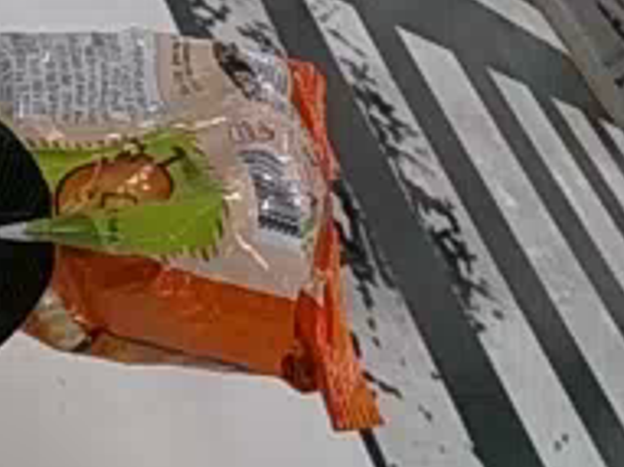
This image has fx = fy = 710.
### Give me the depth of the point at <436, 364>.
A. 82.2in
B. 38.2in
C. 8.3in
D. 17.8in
A

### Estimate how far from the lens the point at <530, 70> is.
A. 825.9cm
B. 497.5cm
B

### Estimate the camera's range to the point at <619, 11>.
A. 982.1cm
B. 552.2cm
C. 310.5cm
A

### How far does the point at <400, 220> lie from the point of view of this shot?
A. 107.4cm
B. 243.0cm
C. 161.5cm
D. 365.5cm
B

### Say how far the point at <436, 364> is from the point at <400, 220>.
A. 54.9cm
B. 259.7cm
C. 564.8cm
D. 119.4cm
A

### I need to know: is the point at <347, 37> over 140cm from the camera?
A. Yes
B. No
A

